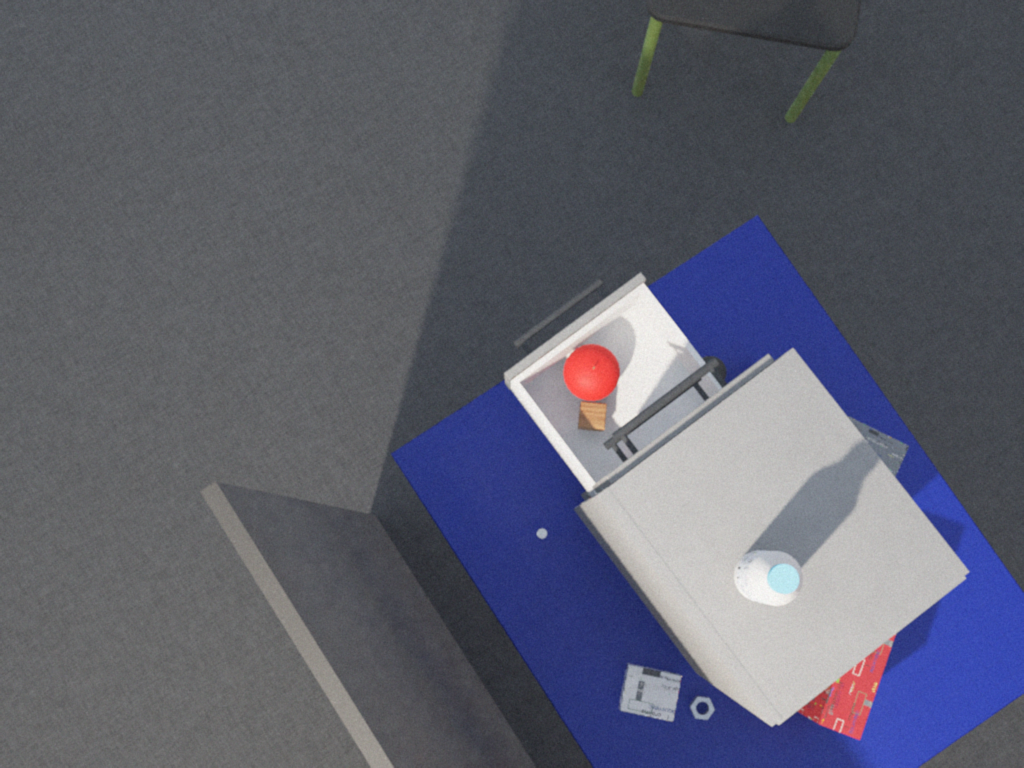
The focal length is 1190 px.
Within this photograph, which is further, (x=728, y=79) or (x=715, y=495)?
(x=728, y=79)

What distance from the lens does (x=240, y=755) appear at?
2.718m

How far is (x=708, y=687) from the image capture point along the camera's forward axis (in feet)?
6.013

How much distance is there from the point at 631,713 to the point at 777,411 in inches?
27.10

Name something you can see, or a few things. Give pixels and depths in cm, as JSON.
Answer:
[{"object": "block", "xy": [592, 416], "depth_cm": 170.1}, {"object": "nut", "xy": [708, 710], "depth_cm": 181.5}]

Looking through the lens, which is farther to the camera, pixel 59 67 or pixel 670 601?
pixel 59 67

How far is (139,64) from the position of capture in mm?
2939

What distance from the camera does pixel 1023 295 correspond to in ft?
9.374

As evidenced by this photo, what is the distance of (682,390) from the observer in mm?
1416

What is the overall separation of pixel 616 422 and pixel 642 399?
5.1cm

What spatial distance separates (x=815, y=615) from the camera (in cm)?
131.2

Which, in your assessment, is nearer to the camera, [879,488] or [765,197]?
[879,488]

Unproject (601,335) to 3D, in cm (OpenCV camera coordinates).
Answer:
(13.2, -7.1, 175.5)

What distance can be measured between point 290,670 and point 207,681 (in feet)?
0.630

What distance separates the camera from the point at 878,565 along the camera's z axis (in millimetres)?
1320

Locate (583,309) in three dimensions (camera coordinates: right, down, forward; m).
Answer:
(0.171, -0.178, 2.855)

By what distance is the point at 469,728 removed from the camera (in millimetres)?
2033
